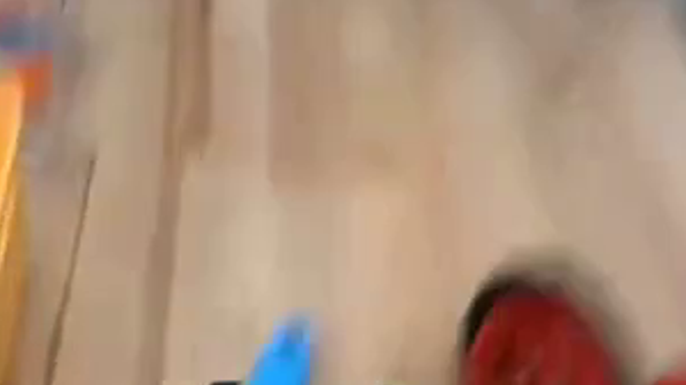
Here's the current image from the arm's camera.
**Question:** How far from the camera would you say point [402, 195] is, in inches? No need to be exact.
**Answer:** 15 inches.

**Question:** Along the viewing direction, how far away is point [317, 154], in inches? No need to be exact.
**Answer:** 16 inches.

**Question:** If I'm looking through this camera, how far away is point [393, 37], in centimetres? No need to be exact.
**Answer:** 49 centimetres.

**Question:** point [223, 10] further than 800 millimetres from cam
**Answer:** No.

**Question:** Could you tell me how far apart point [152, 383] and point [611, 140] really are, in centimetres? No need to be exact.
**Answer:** 29 centimetres.

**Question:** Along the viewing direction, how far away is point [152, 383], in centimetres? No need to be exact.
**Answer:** 29 centimetres.

